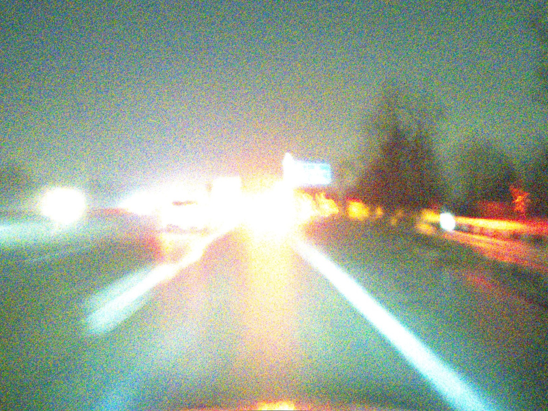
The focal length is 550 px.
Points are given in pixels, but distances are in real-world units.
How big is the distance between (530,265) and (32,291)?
10432mm

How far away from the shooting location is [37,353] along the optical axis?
562cm

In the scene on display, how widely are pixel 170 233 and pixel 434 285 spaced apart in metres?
17.8

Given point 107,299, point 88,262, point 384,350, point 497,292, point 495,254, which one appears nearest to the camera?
point 384,350

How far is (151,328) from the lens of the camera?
6833mm

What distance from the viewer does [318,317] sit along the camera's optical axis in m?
7.70

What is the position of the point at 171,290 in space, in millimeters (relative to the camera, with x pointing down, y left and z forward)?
(1423, 1810, 9727)

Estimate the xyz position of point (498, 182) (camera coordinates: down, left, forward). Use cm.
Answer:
(-95, -953, 2352)

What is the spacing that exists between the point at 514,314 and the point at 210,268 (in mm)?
7243

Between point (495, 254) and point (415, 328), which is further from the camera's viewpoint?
point (495, 254)

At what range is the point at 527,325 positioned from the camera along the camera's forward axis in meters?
7.24

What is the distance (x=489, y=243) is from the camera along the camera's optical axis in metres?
14.2

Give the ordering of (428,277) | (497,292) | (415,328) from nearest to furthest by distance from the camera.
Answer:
1. (415,328)
2. (497,292)
3. (428,277)

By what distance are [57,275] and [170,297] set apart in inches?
141

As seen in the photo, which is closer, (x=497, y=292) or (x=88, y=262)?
(x=497, y=292)

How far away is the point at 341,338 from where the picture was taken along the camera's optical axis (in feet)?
21.1

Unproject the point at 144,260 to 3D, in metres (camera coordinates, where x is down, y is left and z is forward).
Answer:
(1.38, 3.44, 14.62)

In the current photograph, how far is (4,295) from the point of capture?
8.98 metres

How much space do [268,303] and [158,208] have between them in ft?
61.9

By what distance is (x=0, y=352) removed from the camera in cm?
567

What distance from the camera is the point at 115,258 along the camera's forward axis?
15.1 m

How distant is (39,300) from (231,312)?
3290 millimetres

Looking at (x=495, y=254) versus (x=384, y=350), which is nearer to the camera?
(x=384, y=350)
